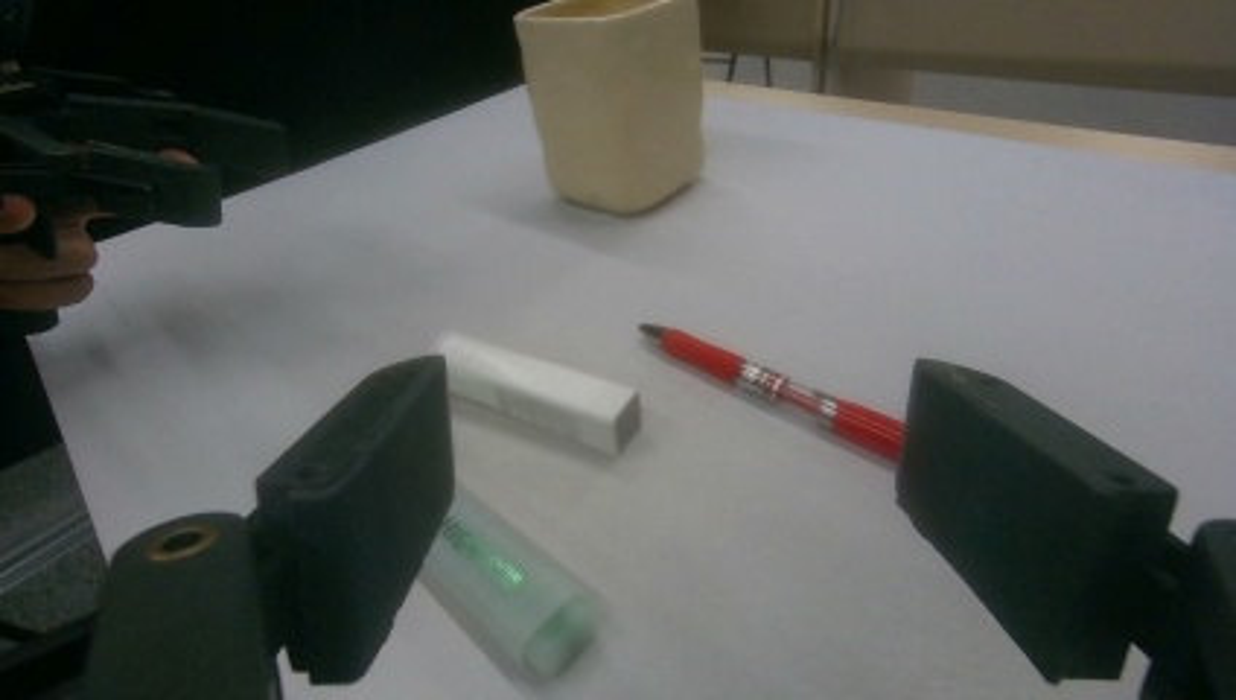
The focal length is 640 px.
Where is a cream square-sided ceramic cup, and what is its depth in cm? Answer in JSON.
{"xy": [610, 51], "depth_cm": 32.3}
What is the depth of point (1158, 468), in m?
0.200
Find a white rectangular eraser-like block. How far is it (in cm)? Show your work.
Position in the image: (546, 395)
Opposite edges: (524, 422), (546, 362)
Span in the image = √((546 − 524)² + (422 − 362)²) = 64 px
Real span ≈ 2.5 cm
Distance = focal length × real span ÷ span in the image = 640 × 2.5 ÷ 64 = 25.0 cm
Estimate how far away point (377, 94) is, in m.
0.779
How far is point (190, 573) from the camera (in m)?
0.057
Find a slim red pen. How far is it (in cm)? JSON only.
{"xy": [846, 418], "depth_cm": 22.1}
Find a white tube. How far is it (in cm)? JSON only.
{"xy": [497, 578], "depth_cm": 18.0}
